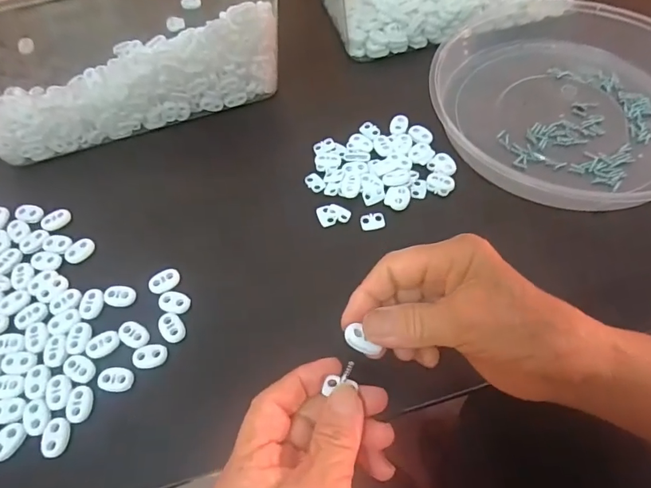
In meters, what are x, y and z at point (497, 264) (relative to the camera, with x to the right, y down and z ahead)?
(0.087, 0.010, 0.225)

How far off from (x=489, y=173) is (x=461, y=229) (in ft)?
0.181

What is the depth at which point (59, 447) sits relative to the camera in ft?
0.893

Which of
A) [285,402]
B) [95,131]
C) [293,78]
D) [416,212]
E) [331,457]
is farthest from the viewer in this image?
[293,78]

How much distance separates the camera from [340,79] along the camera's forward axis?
434 mm

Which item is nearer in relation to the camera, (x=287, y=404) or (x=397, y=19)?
(x=287, y=404)

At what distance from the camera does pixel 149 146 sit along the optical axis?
40.9cm

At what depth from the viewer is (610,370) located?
200 millimetres

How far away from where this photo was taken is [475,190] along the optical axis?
0.358 m

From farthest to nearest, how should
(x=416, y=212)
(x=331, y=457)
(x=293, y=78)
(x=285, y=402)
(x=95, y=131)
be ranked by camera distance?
(x=293, y=78) > (x=95, y=131) > (x=416, y=212) > (x=285, y=402) > (x=331, y=457)

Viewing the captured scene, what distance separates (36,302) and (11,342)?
0.101 feet

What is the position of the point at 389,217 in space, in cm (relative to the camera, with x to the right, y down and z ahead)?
(5.1, -2.1, 35.3)

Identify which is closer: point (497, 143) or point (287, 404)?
point (287, 404)

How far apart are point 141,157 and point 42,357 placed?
0.187m

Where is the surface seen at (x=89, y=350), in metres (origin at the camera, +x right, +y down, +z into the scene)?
(-0.160, 0.072, 0.300)

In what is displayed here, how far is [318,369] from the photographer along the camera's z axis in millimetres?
236

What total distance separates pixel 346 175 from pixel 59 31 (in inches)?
15.38

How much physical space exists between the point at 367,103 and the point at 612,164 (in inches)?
8.37

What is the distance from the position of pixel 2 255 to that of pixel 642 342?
16.56 inches

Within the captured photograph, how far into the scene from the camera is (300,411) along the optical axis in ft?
0.764

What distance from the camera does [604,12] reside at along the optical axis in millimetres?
420

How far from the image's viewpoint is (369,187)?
1.182 feet

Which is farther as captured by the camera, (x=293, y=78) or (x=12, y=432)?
(x=293, y=78)
